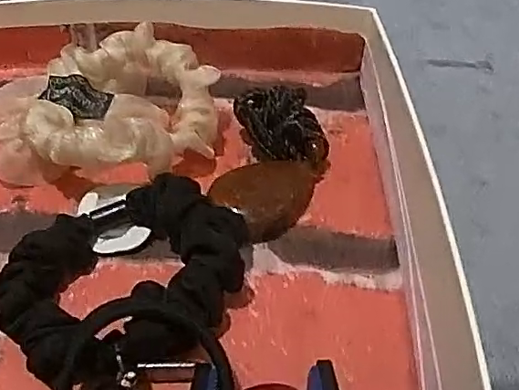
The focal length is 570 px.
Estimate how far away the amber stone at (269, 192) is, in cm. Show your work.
Real size: about 2.4 cm
Edges: (242, 166), (297, 219)
Size in pixels = sqrt((297 - 242)^2 + (219 - 166)^2) = 76 px
Distance from the camera = focal length * real size / size in pixels = 570 * 2.4 / 76 = 18.0 cm
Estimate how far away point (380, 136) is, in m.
0.192
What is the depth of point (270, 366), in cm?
14.1
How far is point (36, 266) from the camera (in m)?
0.145
